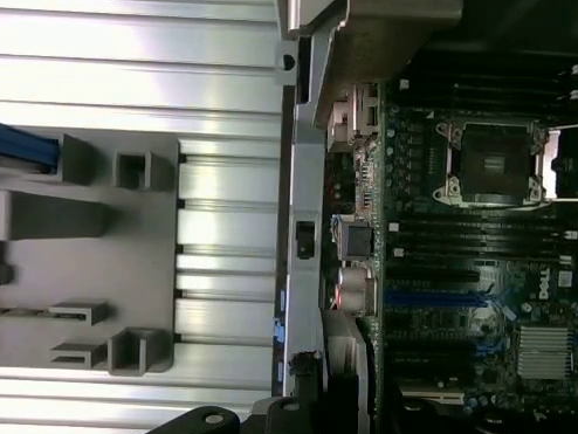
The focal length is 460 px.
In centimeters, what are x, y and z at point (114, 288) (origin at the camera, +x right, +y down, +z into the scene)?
(-15.3, 6.3, 41.0)

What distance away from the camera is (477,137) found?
1.250 ft

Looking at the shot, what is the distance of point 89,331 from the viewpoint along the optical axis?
409mm

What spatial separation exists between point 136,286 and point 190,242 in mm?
60

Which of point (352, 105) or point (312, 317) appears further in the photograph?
point (312, 317)

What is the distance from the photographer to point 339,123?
0.497ft

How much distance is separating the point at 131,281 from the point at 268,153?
0.538 ft

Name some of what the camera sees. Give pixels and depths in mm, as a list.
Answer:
- dark green motherboard [506, 245]: 379 mm

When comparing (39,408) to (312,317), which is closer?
(312,317)

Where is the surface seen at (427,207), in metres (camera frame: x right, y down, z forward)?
(0.117, -0.008, 0.383)

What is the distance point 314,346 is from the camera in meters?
0.236

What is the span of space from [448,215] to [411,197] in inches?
1.40

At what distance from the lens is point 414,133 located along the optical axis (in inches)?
14.91

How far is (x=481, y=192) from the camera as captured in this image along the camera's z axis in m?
0.380

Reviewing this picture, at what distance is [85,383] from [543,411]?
40.6 centimetres

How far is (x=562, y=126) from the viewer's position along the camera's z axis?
37.0 centimetres

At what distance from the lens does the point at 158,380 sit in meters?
0.412

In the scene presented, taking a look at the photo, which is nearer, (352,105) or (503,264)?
(352,105)
